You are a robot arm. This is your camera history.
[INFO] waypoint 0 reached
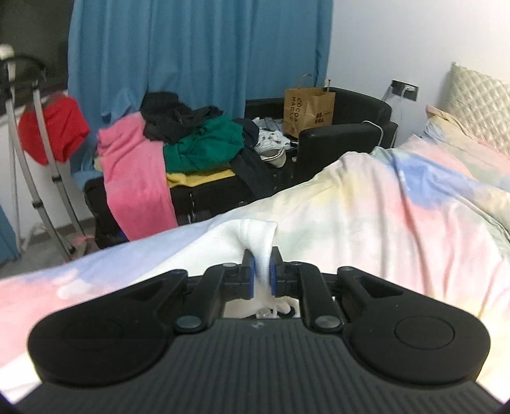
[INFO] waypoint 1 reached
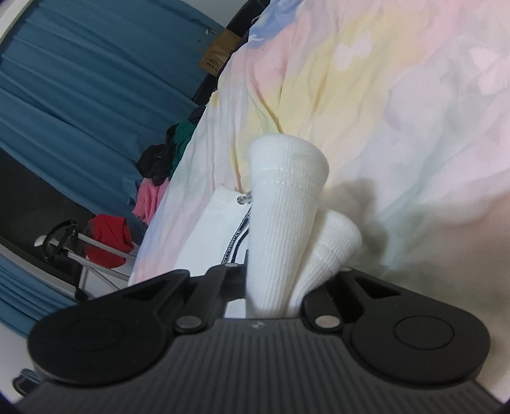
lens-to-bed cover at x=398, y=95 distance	6.5 inches
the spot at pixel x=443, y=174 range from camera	4.5 inches
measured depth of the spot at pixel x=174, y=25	58.1 inches
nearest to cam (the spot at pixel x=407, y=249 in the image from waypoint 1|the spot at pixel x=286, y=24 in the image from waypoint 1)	the spot at pixel x=407, y=249 in the image from waypoint 1
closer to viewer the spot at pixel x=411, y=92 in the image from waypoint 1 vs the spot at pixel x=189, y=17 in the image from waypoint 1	the spot at pixel x=411, y=92 in the image from waypoint 1
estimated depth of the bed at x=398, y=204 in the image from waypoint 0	18.1 inches
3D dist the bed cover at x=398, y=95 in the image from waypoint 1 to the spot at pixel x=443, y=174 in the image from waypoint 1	3.5 inches
